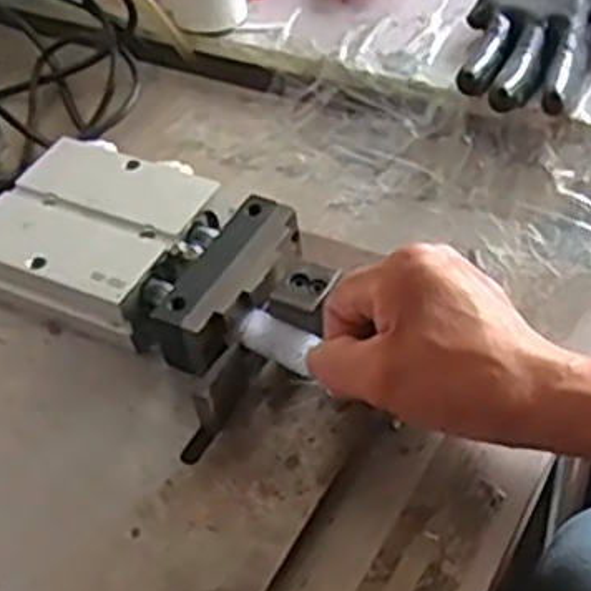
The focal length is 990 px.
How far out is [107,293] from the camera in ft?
1.620

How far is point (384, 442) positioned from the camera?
0.468m

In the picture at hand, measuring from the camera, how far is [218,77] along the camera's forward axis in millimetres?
699

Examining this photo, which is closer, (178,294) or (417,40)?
(178,294)

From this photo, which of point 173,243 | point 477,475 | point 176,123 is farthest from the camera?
point 176,123

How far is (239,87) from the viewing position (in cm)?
68.0

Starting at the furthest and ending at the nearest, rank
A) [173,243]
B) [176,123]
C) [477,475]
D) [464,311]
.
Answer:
[176,123] > [173,243] > [477,475] > [464,311]

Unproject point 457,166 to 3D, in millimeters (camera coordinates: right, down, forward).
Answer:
(98, -78, 597)

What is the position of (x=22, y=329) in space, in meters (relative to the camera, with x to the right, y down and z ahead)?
(-0.145, 0.018, 0.533)

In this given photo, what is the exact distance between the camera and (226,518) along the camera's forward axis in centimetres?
43.7

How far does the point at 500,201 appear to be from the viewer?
1.883ft

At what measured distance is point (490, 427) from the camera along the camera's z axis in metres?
0.397

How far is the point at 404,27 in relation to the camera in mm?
684

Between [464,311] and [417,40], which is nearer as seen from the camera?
[464,311]

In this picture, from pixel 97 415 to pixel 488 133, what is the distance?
0.293 m

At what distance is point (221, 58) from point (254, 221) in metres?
0.225

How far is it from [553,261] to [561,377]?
161mm

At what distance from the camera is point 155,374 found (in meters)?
0.503

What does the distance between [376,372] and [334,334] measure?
0.051 metres

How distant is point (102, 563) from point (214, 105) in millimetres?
343

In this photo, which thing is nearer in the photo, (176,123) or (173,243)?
(173,243)

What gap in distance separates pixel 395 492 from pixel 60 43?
0.435 meters

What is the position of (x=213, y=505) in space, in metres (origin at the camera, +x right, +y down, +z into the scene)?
(-0.037, 0.095, 0.443)
